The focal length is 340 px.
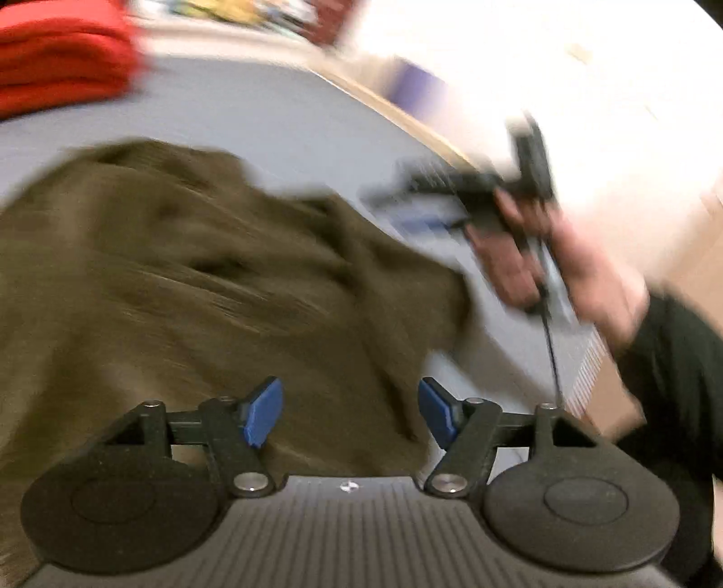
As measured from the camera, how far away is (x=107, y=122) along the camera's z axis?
432 mm

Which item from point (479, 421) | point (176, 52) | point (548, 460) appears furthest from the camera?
point (176, 52)

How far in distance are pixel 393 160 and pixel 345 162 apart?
189 millimetres

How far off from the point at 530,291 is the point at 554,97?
1.288 meters

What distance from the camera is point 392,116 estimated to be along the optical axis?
44.64 inches

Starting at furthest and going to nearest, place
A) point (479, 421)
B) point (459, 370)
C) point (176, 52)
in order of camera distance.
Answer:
1. point (176, 52)
2. point (459, 370)
3. point (479, 421)

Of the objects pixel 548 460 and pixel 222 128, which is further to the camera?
pixel 222 128

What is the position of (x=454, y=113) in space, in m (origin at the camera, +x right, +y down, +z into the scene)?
(0.470, -0.895, 1.355)

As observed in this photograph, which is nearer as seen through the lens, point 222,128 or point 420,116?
point 222,128

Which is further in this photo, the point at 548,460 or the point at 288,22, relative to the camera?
the point at 288,22

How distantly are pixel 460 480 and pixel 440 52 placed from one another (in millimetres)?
1802

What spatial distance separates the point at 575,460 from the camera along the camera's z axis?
0.196 ft

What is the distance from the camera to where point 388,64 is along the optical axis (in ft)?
4.741

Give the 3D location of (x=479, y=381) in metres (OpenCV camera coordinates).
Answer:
(0.142, 0.088, 0.360)

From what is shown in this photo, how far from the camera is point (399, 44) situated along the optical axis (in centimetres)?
139.3

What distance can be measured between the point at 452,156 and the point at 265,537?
45.48 inches

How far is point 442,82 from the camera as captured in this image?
4.374ft

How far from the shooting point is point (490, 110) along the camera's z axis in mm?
1238

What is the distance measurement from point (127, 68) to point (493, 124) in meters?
1.384

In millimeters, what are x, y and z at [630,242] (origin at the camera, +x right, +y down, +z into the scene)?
(1112, -248, 1002)

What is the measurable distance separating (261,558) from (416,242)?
1.614 ft

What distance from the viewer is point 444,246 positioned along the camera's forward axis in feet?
1.735

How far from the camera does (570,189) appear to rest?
1.122 metres
